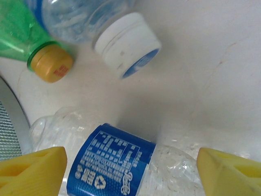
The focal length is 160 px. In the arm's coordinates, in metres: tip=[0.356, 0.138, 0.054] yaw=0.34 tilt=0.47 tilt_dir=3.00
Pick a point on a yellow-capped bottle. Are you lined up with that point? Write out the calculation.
Yellow-capped bottle: at (24, 28)
Where the gripper would land: (134, 151)
Offset right in the picture ≈ -0.092 m
Offset up in the picture ≈ 0.076 m
Picture right, in the arm's axes = (cos(yaw), sin(yaw)) = (cos(0.34), sin(0.34)) = (0.943, 0.333)
Picture up, in the arm's axes = (-sin(yaw), cos(yaw)) = (-0.333, 0.943)
Move = offset right · picture right + offset up · picture up = -0.092 · (0.943, 0.333) + 0.076 · (-0.333, 0.943) = (-0.112, 0.041) m
Goal = tip + move = (0.356, 0.138) + (-0.112, 0.041) = (0.244, 0.179) m
Length of the move = √((-0.112)² + 0.041²) = 0.119 m
Lined up (within 0.02 m)? 0.119 ≥ 0.02, so no
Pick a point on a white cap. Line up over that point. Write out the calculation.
White cap: at (126, 43)
Where the gripper would land: (134, 151)
Offset right in the picture ≈ -0.003 m
Offset up in the picture ≈ 0.063 m
Picture right, in the arm's axes = (cos(yaw), sin(yaw)) = (cos(0.34), sin(0.34)) = (0.943, 0.333)
Picture up, in the arm's axes = (-sin(yaw), cos(yaw)) = (-0.333, 0.943)
Move = offset right · picture right + offset up · picture up = -0.003 · (0.943, 0.333) + 0.063 · (-0.333, 0.943) = (-0.024, 0.058) m
Goal = tip + move = (0.356, 0.138) + (-0.024, 0.058) = (0.332, 0.196) m
Length of the move = √((-0.024)² + 0.058²) = 0.063 m
Lined up before the move (within 0.02 m)? 0.063 ≥ 0.02, so no
